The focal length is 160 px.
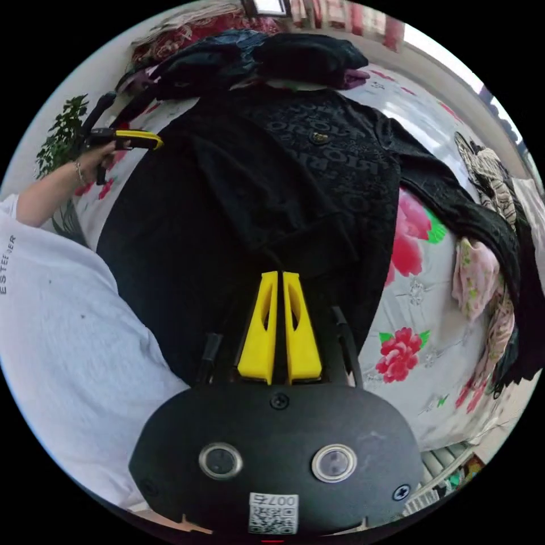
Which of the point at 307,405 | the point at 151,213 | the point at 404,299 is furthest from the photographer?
the point at 151,213

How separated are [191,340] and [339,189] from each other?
26.6 centimetres

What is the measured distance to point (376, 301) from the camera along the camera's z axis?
15.4 centimetres

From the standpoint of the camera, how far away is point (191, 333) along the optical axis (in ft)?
0.58

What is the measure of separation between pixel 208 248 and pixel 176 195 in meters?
0.12

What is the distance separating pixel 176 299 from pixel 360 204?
0.26 meters

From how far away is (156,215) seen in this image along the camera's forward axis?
0.653 ft

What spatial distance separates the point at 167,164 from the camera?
209 millimetres

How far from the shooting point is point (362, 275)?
15.9 centimetres

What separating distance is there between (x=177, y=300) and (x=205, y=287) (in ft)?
0.15

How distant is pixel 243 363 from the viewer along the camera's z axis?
2.41 inches

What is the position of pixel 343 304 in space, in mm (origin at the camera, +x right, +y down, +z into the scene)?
(75, 28, 161)

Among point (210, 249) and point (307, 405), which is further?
point (210, 249)

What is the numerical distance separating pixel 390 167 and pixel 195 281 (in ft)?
1.03

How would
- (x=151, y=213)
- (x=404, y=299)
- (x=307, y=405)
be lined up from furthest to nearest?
(x=151, y=213) > (x=404, y=299) > (x=307, y=405)

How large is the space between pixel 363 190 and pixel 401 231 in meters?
0.07

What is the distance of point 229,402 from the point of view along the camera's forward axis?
43 mm

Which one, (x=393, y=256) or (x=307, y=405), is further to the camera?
(x=393, y=256)

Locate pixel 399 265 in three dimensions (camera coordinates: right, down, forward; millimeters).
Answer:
(156, -15, 161)

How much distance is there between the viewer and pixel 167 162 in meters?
0.21

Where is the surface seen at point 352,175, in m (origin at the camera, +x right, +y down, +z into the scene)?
(0.107, -0.139, 0.174)

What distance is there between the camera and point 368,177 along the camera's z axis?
16.9cm
